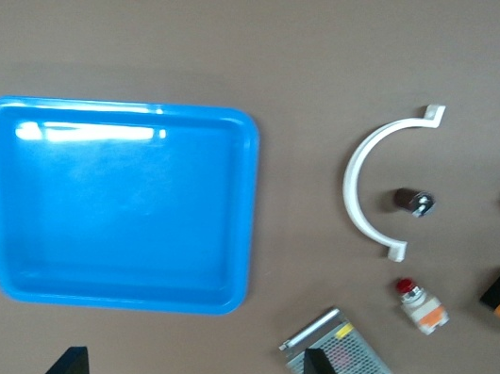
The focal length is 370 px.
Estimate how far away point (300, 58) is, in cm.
44.2
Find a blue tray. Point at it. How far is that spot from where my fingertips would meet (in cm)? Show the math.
Where the fingertips would meet: pixel (196, 368), depth ≈ 16.4 cm
Blue tray: pixel (123, 202), depth ≈ 48.6 cm
Forward = object depth − fingertip depth = 48.6 − 16.4 = 32.2 cm
Right of the fingertips ≈ -11.7 cm
Down from the fingertips ≈ -10.0 cm
Distance = √(forward² + right² + down²) = √(32.2² + (-11.7)² + (-10.0)²) = 35.7 cm
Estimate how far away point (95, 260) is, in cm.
50.6
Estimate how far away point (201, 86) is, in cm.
45.1
